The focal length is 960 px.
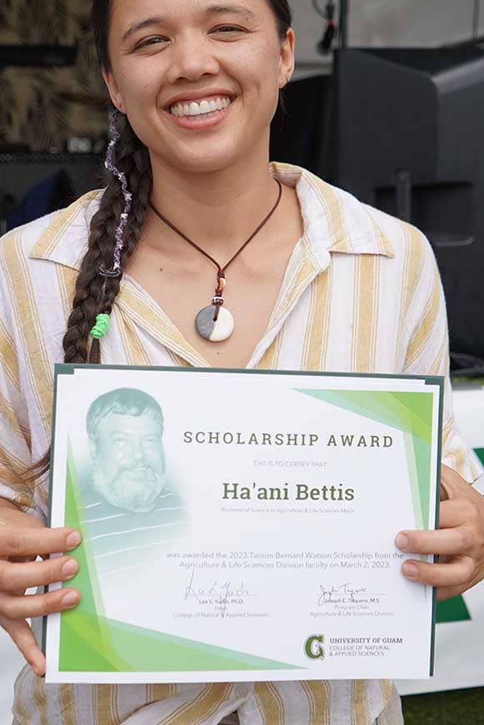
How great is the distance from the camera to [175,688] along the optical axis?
0.90 m

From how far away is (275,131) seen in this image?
2.68m

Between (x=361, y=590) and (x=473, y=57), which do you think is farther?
(x=473, y=57)

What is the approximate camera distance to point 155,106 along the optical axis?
0.88 metres

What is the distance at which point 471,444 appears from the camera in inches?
63.7

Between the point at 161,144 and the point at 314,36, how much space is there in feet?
17.8

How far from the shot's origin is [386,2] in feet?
18.4

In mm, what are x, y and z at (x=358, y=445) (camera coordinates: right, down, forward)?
(97, 69, 813)

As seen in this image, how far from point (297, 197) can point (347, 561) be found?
41 cm

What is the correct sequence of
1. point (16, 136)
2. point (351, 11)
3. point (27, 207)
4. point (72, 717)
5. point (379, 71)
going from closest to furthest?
1. point (72, 717)
2. point (379, 71)
3. point (27, 207)
4. point (351, 11)
5. point (16, 136)

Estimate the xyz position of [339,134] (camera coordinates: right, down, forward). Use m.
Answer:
(0.23, -0.55, 2.30)

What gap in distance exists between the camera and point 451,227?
234 centimetres

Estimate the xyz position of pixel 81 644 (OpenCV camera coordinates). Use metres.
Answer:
(-0.13, 0.23, 0.78)

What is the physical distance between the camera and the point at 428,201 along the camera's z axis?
2.36m

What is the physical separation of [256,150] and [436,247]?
1.47 m

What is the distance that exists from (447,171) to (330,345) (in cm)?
146

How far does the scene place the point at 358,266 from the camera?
945 millimetres

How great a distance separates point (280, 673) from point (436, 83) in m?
1.69

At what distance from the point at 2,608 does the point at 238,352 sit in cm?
31

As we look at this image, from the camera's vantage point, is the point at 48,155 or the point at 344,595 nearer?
the point at 344,595

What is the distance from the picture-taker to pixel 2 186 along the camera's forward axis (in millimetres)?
6341

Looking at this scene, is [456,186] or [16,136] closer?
[456,186]

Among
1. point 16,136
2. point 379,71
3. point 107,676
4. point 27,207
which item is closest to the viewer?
point 107,676
